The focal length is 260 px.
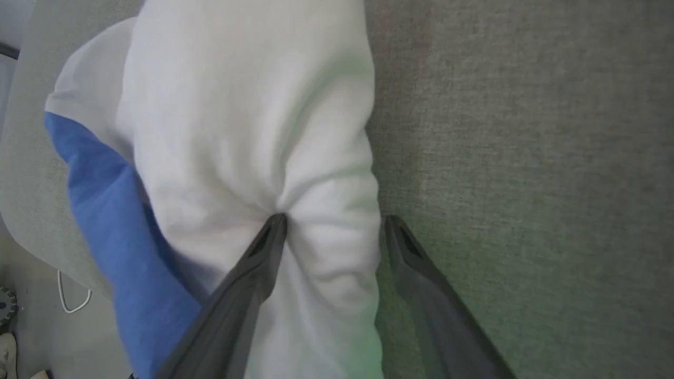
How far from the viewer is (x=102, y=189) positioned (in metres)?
0.116

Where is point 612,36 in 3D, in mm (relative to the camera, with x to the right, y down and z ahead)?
(96, -52, 83)

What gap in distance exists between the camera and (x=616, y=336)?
7.9 centimetres

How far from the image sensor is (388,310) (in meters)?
0.110

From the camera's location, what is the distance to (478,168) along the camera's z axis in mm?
95

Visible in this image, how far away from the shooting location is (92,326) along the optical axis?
0.832m

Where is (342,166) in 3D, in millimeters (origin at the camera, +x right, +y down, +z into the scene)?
(3, -7, 85)

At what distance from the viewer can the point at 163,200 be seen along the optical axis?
0.095m

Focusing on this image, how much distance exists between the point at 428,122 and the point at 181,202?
0.097 meters

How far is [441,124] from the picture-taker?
0.100m

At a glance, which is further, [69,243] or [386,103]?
[69,243]

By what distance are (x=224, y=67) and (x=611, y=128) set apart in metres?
0.129

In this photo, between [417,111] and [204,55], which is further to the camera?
[417,111]

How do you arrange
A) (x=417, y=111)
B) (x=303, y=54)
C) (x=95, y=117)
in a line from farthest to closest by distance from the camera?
(x=95, y=117)
(x=417, y=111)
(x=303, y=54)

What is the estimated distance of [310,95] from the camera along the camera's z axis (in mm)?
83

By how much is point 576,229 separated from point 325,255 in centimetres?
8.5

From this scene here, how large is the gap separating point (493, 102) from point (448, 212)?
0.043 meters
